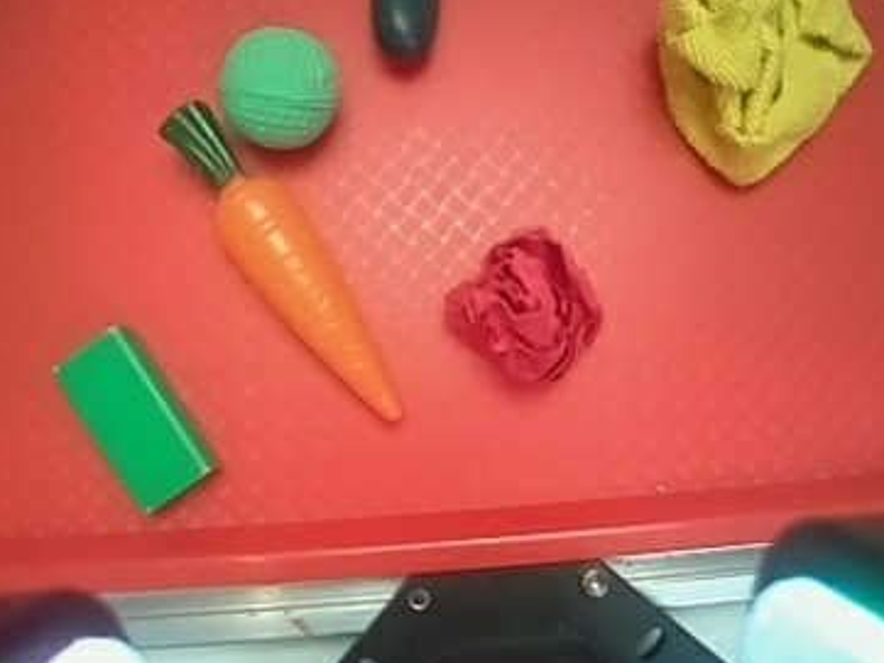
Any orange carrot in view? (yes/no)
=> yes
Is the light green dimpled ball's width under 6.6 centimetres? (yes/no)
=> yes
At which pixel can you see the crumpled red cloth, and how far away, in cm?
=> (525, 307), 24.4 centimetres
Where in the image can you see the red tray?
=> (696, 466)
